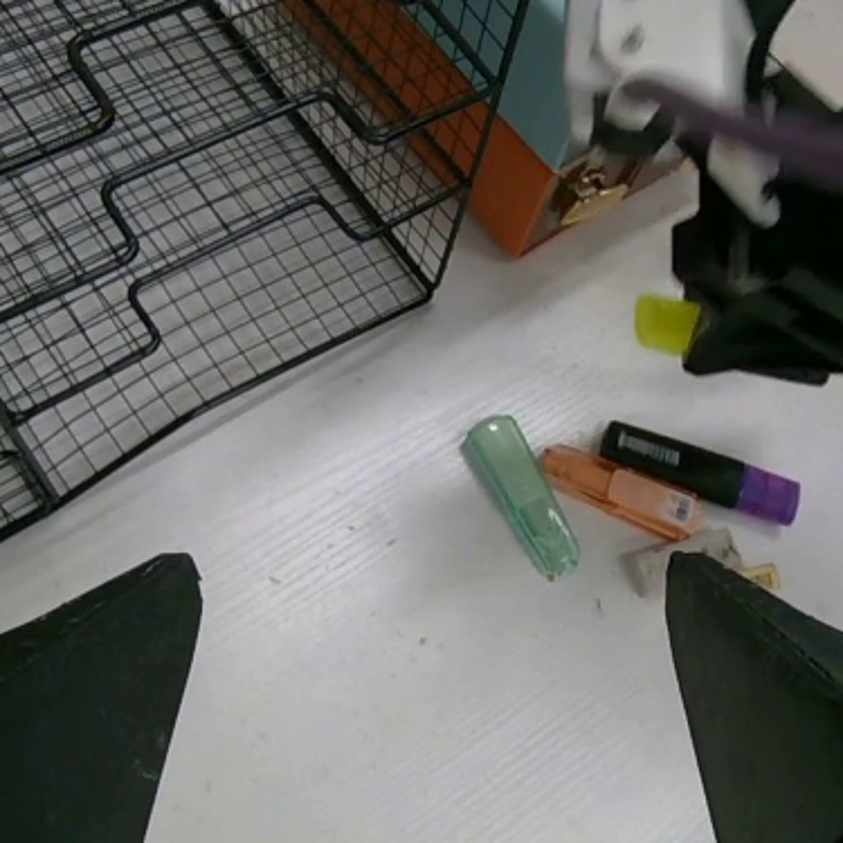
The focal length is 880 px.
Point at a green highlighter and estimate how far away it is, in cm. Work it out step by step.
Location: (495, 450)
Edge pixels: (481, 420), (561, 574)
Apparent span = sqrt((561 - 481)^2 + (574 - 420)^2) = 174 px
Real span: about 8.5 cm
Distance = focal length * real span / apparent span = 880 * 8.5 / 174 = 43.0 cm
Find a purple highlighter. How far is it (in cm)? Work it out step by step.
Location: (711, 475)
Edge pixels: (603, 441), (797, 505)
Apparent span = sqrt((797 - 603)^2 + (505 - 441)^2) = 204 px
Real span: about 10.5 cm
Distance = focal length * real span / apparent span = 880 * 10.5 / 204 = 45.3 cm
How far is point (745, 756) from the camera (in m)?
0.11
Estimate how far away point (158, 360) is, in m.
0.43
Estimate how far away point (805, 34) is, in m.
0.60
